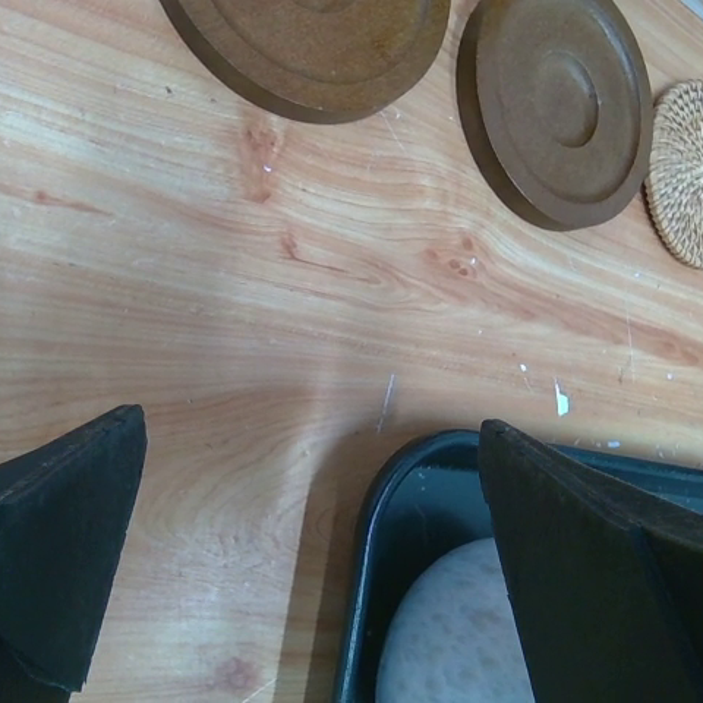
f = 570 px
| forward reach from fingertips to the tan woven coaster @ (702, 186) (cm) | 17.6 |
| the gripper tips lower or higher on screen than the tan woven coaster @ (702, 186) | lower |
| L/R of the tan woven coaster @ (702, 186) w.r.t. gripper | right |
